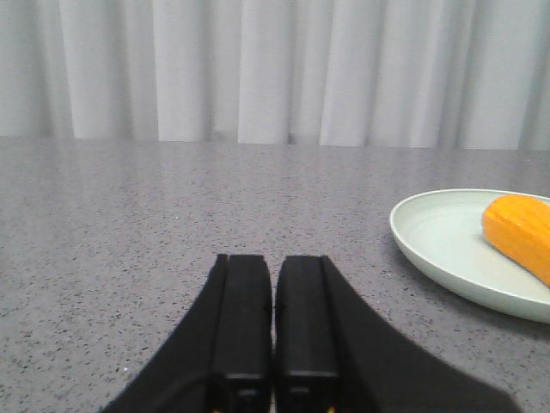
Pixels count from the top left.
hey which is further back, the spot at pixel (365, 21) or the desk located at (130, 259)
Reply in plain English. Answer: Of the spot at pixel (365, 21) and the desk located at (130, 259), the more distant from the viewpoint is the spot at pixel (365, 21).
